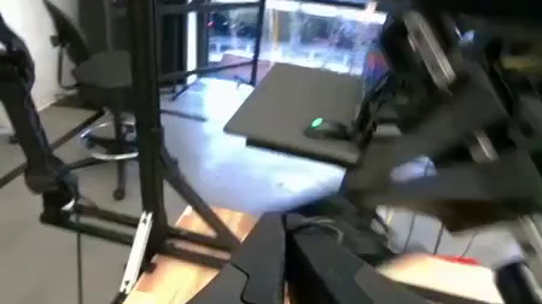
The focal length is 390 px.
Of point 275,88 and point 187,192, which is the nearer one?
point 187,192

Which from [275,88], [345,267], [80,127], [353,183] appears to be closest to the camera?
[345,267]

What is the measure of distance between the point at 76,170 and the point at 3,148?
0.60m

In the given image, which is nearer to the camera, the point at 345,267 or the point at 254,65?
the point at 345,267

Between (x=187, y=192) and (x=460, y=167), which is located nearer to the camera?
(x=460, y=167)

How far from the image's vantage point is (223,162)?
100.88 inches

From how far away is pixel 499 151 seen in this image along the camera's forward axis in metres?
0.18

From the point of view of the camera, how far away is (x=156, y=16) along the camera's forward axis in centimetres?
58.5

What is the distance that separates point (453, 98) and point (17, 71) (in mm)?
650

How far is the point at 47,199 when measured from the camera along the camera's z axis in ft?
2.65

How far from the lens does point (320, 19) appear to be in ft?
10.66

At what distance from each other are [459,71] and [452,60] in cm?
1.0

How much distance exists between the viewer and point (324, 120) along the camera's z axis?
1075mm

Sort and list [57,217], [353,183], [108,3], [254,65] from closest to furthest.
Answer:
[353,183] < [57,217] < [108,3] < [254,65]

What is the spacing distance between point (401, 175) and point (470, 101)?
45 mm

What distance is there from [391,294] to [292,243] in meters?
0.03

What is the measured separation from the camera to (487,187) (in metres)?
0.17

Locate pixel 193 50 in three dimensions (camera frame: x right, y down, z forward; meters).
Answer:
(-0.658, -0.862, 3.291)

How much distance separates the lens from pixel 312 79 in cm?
139.3

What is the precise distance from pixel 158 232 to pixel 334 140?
1.669 ft

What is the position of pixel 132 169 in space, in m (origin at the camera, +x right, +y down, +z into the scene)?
(-0.843, 0.107, 2.314)

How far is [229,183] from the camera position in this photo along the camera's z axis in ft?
7.72

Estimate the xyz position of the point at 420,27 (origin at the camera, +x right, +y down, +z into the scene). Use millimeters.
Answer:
(80, -67, 215)
